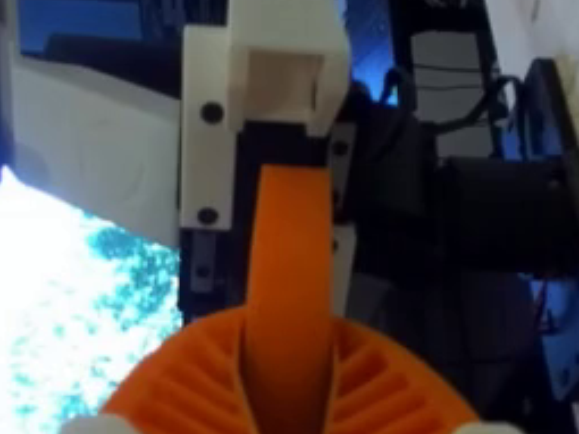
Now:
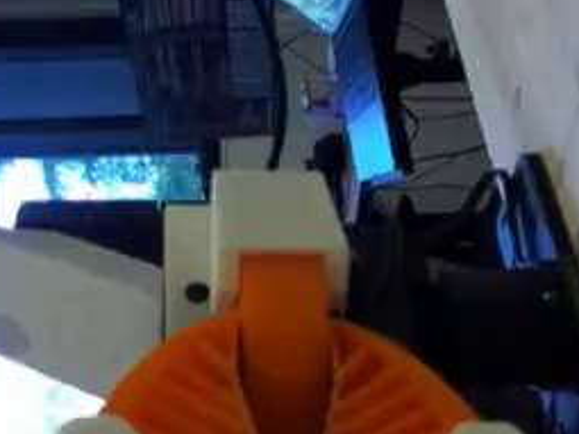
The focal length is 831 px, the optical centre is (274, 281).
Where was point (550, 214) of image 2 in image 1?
[559, 114]
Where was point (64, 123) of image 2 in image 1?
hidden
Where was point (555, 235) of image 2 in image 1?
[562, 132]
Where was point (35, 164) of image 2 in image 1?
hidden
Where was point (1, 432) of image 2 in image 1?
out of view
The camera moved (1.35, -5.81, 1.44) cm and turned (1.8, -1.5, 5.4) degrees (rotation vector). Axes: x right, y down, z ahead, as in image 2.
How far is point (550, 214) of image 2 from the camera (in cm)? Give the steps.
In image 1: (559, 114)
Lens distortion: small
With the camera's turn undone = (559, 114) rotated by (-1.8, 1.5, -5.4) degrees = (566, 112)
Disparity in y = 112 − 214 = -102 px
Pixels from centre = 112 − 281 = -169 px
Depth = (focal length × move down − pixels from centre × move ahead) ÷ disparity = (831 × (-5.81) − (-169) × 1.44) ÷ (-102) = (-4828.11 − (-243.36)) ÷ (-102) = -4584.75 ÷ (-102) = 44.9 cm
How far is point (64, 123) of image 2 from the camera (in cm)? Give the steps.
In image 1: hidden, so can't triangulate
Depth by eye ≈ 324.8 cm
